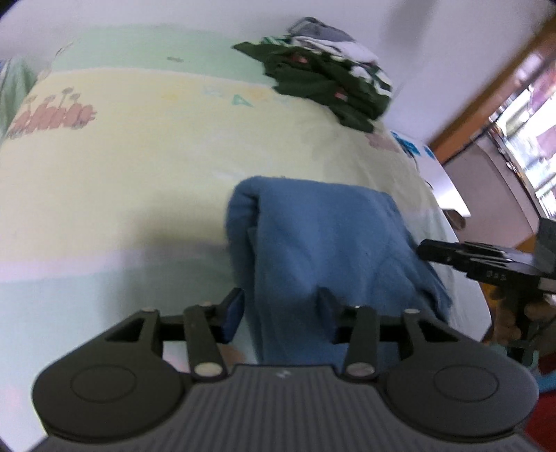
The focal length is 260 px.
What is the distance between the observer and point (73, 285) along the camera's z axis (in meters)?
0.142

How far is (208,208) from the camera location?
0.239m

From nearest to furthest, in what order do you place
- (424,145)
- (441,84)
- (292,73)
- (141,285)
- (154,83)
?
(141,285), (154,83), (292,73), (441,84), (424,145)

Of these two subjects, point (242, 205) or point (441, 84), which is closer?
point (242, 205)

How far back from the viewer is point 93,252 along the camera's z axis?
16.2 cm

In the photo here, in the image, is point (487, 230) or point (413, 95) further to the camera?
point (487, 230)

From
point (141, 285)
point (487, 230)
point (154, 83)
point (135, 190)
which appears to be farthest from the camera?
point (487, 230)

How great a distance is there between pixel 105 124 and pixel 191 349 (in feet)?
0.929

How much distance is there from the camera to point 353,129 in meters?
0.492

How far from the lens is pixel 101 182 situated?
0.192 metres

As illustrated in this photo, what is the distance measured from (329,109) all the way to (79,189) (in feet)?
1.566

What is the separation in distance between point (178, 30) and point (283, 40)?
262 millimetres

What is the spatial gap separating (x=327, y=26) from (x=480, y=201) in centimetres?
216.1

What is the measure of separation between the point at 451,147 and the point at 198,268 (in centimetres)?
164.9

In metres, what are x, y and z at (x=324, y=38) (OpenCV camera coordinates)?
(0.085, -0.431, 0.450)

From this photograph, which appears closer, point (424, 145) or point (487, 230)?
point (424, 145)

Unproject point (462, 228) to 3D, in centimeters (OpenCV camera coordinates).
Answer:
(152.4, -4.0, 185.1)

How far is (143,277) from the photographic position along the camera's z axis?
17.6 cm

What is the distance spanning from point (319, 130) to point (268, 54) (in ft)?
0.792

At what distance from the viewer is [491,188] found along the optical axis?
1.742 metres

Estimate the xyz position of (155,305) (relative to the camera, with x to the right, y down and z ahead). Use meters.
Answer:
(-0.097, 0.054, 0.170)

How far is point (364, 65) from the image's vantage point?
1.692 ft

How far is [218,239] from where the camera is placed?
0.226m
